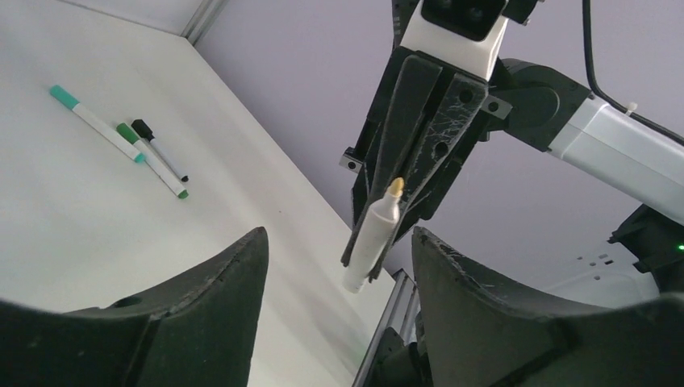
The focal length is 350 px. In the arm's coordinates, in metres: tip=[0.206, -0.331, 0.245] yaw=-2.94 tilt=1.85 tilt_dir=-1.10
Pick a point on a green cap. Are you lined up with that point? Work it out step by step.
Green cap: pixel (124, 129)
Where the gripper would land if lowered straight down: below the picture
Offset right in the picture: about -0.167 m
Offset up in the picture: about 0.296 m
Picture right, in the arm's axes = (cos(yaw), sin(yaw)) = (cos(-2.94), sin(-2.94)) = (-0.980, -0.200)
Picture up, in the arm's axes = (-sin(yaw), cos(yaw)) = (0.200, -0.980)
Move = offset right * picture right + offset up * picture up = -0.167 * (-0.980, -0.200) + 0.296 * (0.200, -0.980) = (0.223, -0.257) m
New position = tip + move = (0.206, -0.331) + (0.223, -0.257) = (0.429, -0.588) m
Distance to move = sqrt(0.223^2 + (-0.257)^2) = 0.340 m
Lined up (within 0.02 m)? 0.340 >= 0.02, so no
